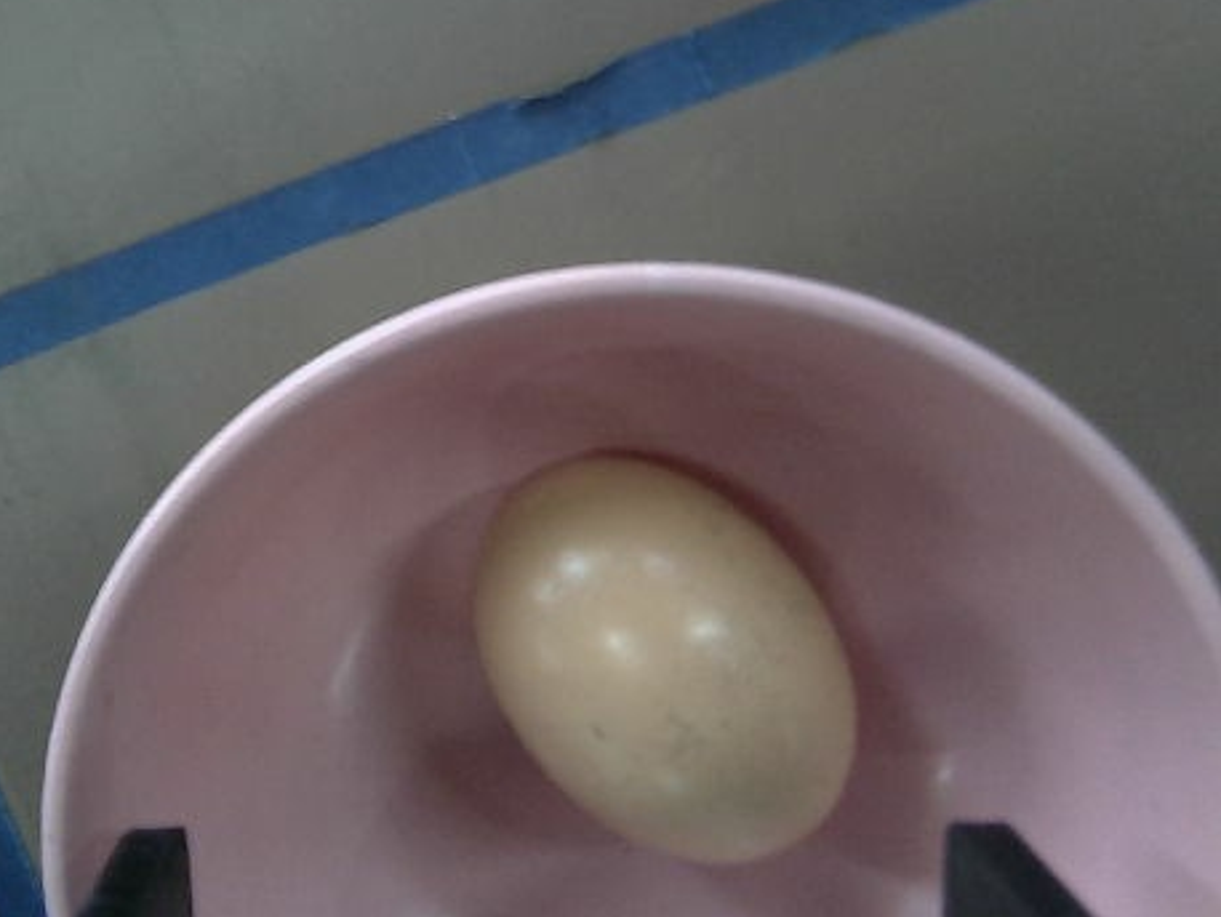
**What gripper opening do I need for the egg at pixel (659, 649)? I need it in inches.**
~2 inches

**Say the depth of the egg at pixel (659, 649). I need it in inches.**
~6 inches

